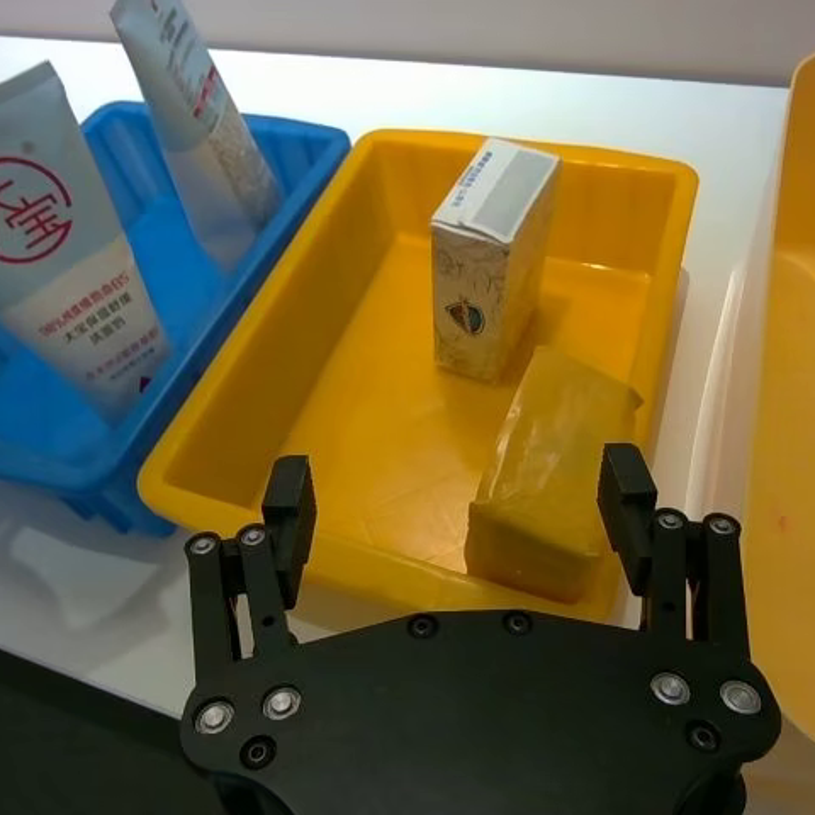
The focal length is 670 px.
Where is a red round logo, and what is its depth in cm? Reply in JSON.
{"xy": [14, 204], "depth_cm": 21.9}
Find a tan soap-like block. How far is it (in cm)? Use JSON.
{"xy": [535, 539], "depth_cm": 18.7}
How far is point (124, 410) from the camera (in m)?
0.31
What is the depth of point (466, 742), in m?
0.10
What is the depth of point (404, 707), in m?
0.10
